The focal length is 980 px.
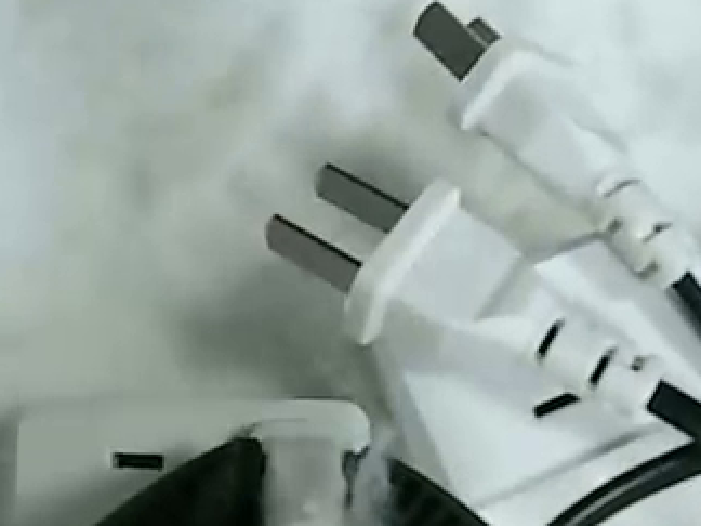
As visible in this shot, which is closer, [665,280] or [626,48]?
[665,280]

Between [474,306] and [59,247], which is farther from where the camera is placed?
[59,247]

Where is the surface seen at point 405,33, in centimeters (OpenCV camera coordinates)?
(1.0, -4.1, 17.9)

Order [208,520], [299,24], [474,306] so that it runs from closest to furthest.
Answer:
[208,520] < [474,306] < [299,24]

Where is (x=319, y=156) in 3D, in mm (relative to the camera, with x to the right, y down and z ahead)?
(-5, -18, 170)

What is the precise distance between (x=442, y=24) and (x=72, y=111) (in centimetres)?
6.5

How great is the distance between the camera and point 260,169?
0.555ft

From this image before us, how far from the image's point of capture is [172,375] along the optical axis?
0.156 meters

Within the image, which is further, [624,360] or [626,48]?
[626,48]

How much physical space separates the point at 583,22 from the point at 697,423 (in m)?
0.076

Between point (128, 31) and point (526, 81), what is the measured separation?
0.074 m

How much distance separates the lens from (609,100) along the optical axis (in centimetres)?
17.0

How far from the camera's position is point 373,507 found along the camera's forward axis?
4.76 inches

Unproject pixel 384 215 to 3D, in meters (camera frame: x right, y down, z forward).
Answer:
(0.005, -0.007, 0.156)

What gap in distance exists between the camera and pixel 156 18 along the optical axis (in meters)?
0.180

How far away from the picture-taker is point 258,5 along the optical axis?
0.181 m

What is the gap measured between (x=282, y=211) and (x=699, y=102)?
73 mm

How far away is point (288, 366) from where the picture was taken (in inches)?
6.17

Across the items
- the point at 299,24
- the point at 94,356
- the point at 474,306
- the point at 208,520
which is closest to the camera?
the point at 208,520

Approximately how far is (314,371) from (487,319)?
0.113ft

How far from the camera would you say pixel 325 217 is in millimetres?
166

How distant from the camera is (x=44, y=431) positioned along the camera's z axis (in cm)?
13.4
